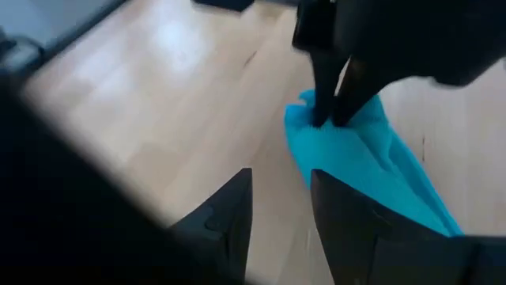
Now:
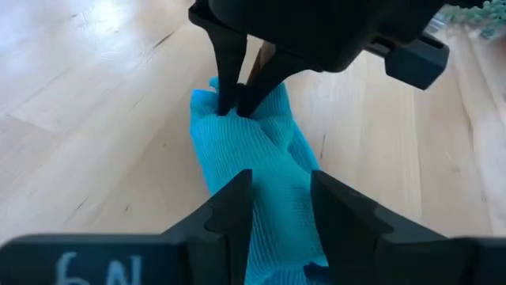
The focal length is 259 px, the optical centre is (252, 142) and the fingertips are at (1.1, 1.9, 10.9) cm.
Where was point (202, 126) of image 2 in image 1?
[299, 138]
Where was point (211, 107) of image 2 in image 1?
[306, 119]
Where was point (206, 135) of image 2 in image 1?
[305, 147]
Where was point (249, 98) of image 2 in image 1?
[344, 108]
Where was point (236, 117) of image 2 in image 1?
[332, 127]
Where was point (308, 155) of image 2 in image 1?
[410, 159]
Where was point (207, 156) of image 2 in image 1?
[308, 167]
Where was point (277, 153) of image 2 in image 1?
[378, 160]
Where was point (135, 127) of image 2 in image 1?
[239, 143]
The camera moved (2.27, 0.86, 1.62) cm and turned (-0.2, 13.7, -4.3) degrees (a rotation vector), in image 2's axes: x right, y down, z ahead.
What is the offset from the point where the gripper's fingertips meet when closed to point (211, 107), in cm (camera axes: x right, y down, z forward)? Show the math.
Same point in image 1: (306, 119)
Lens distortion: small
Without the rotation = (306, 119) rotated by (0.2, -13.7, 4.3) degrees = (245, 120)
Parallax in x = 245 − 211 = 34 px
Pixels from centre = 245 − 252 = -7 px
Depth = (focal length × move right − pixels from centre × move ahead) ÷ parallax = (259 × 2.27 − (-7) × 1.62) ÷ 34 = (587.93 − (-11.34)) ÷ 34 = 599.27 ÷ 34 = 17.6 cm
Right of the camera = (x − centre x) × depth ÷ focal length = (211 − 252) × 17.6 ÷ 259 = -2.8 cm
Down from the camera = (y − centre y) × depth ÷ focal length = (107 − 142) × 17.6 ÷ 259 = -2.4 cm
From the fingertips = (right, down, depth) − fingertips = (-2.8, -2.4, 17.6) − (1.1, 1.9, 10.9) = (-3.9, -4.3, 6.7) cm
Between the fingers? no
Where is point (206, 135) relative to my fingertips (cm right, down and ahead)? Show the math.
Same point in image 1: (305, 147)
Lens distortion: small
Without the rotation = (305, 147) rotated by (0.2, -13.7, 4.3) degrees = (242, 148)
Parallax in x = 242 − 206 = 36 px
Pixels from centre = 242 − 252 = -10 px
Depth = (focal length × move right − pixels from centre × move ahead) ÷ parallax = (259 × 2.27 − (-10) × 1.62) ÷ 36 = (587.93 − (-16.2)) ÷ 36 = 604.13 ÷ 36 = 16.8 cm
Right of the camera = (x − centre x) × depth ÷ focal length = (206 − 252) × 16.8 ÷ 259 = -3.0 cm
Down from the camera = (y − centre y) × depth ÷ focal length = (135 − 142) × 16.8 ÷ 259 = -0.5 cm
From the fingertips = (right, down, depth) − fingertips = (-3.0, -0.5, 16.8) − (1.1, 1.9, 10.9) = (-4.1, -2.4, 5.9) cm
Between the fingers? no
